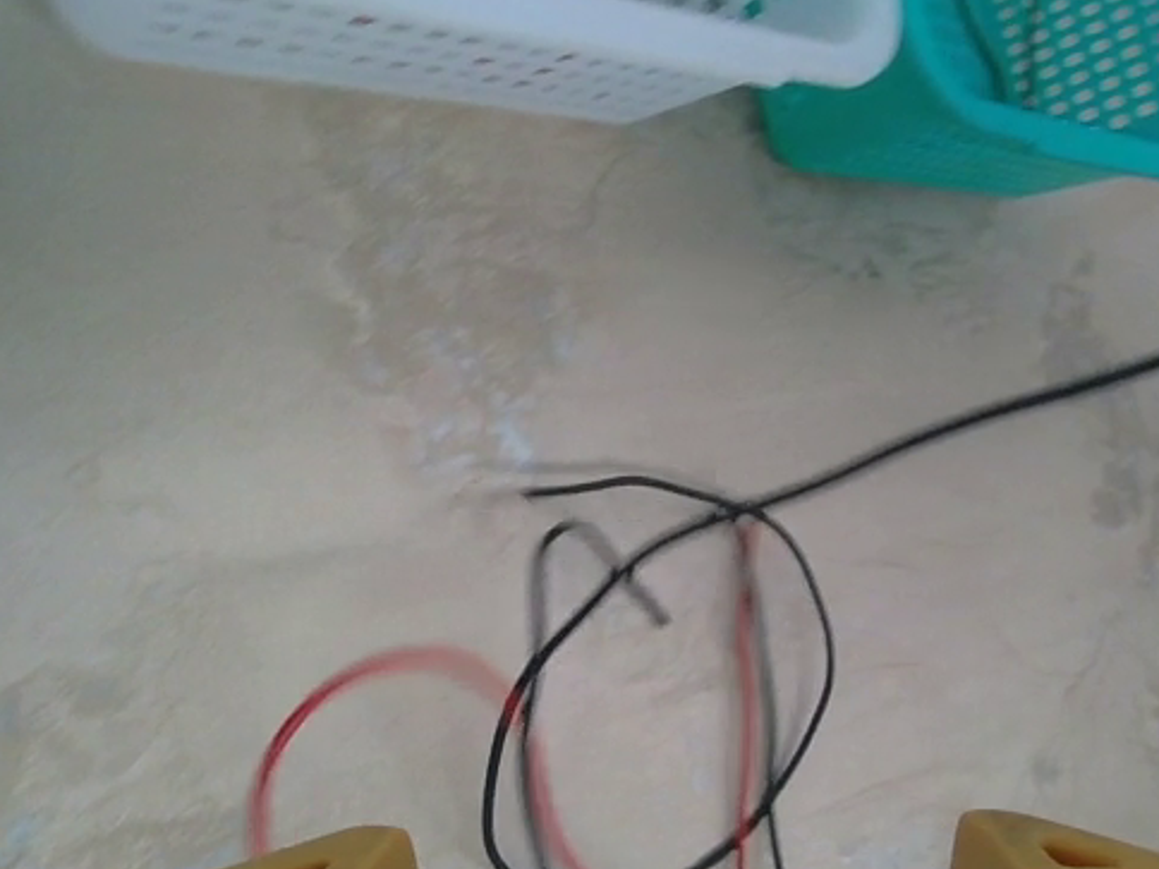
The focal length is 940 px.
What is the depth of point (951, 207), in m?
0.491
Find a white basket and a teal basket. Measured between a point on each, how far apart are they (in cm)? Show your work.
White basket: at (681, 25), depth ≈ 24.3 cm
Teal basket: at (1052, 68), depth ≈ 51.0 cm
Offset across the image ≈ 23.9 cm
Depth offset = 51.0 − 24.3 = 26.7 cm
Total distance = √(offset across the image² + depth offset²) = √(23.9² + 26.7²) = 35.8 cm
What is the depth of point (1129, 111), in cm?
48.6
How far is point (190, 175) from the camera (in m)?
0.267
